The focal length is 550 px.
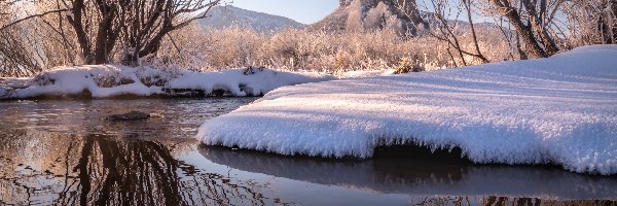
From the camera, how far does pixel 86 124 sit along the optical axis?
18.9 feet

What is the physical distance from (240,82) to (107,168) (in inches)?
274

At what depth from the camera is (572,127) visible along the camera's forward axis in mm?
3523

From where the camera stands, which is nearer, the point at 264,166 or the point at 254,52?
the point at 264,166

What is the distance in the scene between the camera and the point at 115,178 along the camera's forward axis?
322 centimetres

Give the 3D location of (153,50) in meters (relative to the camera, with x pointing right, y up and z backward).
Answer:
(-3.20, 1.07, -11.48)

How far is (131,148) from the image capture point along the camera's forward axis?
428 cm

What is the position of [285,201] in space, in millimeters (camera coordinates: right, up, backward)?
(-118, -501, -2826)

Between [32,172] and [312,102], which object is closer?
[32,172]

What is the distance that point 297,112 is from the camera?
439 cm

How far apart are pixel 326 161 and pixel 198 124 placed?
7.94ft

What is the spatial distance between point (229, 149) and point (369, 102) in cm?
124

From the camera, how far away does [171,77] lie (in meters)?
10.0

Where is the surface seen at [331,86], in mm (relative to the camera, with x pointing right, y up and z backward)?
(261, 191, -6246)

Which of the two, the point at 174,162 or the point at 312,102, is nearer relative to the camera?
the point at 174,162

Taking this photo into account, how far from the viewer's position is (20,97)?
9008 mm

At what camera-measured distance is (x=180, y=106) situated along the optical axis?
792 cm

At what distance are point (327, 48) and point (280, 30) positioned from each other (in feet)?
17.7

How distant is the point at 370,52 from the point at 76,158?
20.0 m

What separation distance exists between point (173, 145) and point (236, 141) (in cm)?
56

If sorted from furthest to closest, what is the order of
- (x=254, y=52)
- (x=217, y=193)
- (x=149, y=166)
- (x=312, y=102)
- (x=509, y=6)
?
(x=254, y=52) → (x=509, y=6) → (x=312, y=102) → (x=149, y=166) → (x=217, y=193)

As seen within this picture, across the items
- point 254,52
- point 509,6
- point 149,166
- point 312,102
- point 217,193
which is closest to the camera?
point 217,193

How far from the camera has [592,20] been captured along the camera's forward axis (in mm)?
7816
